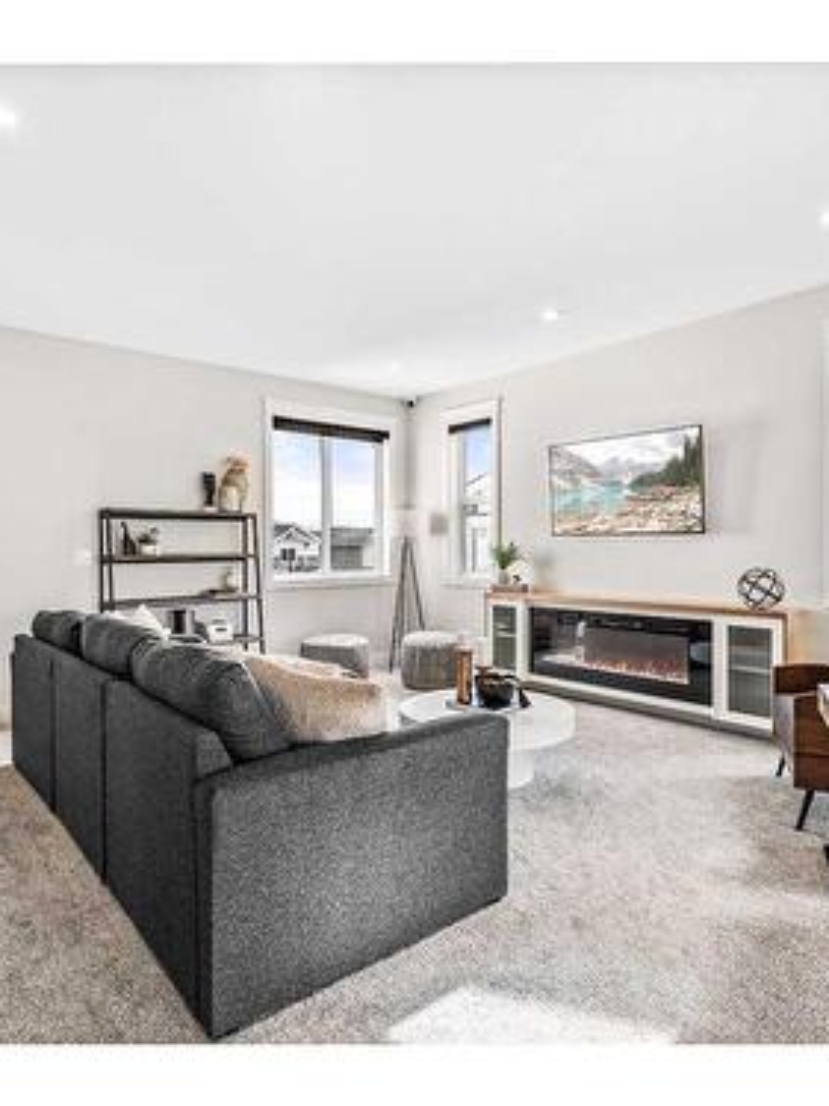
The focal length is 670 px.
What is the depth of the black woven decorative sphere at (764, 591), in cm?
401.2
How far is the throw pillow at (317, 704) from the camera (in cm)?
183.0
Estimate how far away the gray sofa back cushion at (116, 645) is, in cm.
243.4
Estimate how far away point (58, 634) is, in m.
2.986
